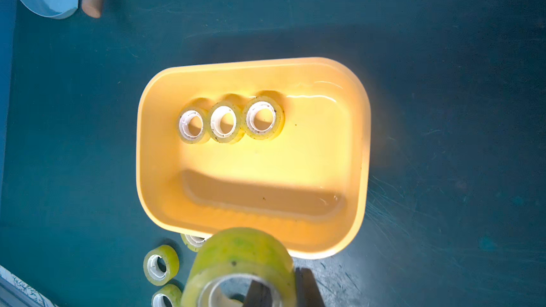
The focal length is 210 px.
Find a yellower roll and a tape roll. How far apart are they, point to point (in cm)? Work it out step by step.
Yellower roll: at (194, 134), depth ≈ 28.1 cm
Tape roll: at (157, 277), depth ≈ 30.5 cm
Offset across the image ≈ 19.7 cm
Depth offset = 30.5 − 28.1 = 2.4 cm
Distance = √(offset across the image² + depth offset²) = √(19.7² + 2.4²) = 19.8 cm
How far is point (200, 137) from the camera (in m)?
0.269
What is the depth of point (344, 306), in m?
0.245
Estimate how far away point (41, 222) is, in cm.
40.7
